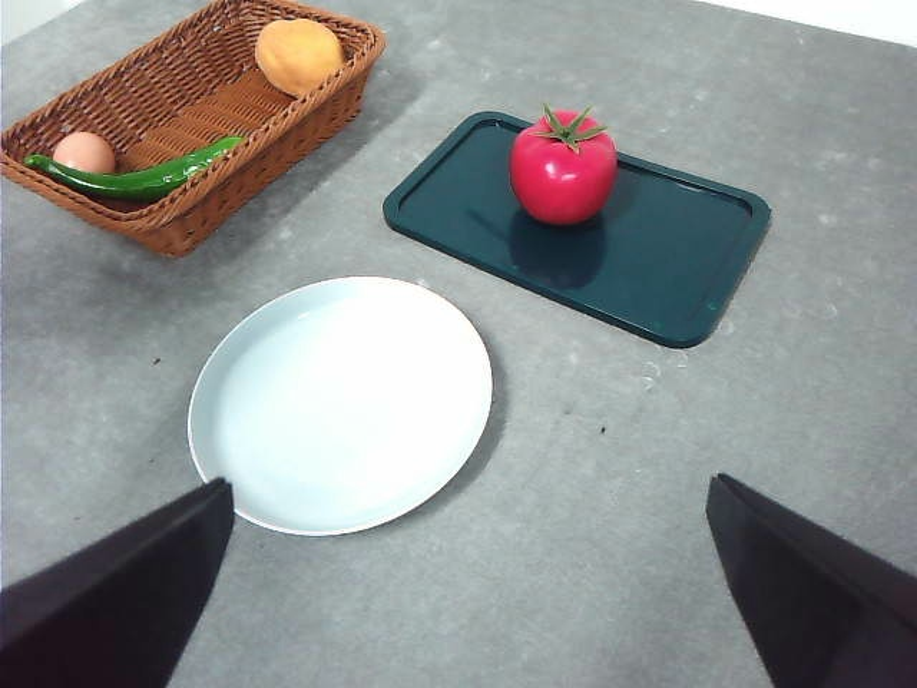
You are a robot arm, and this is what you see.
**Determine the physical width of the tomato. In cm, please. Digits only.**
7.4

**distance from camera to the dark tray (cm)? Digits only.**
46.5

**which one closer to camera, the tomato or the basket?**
tomato

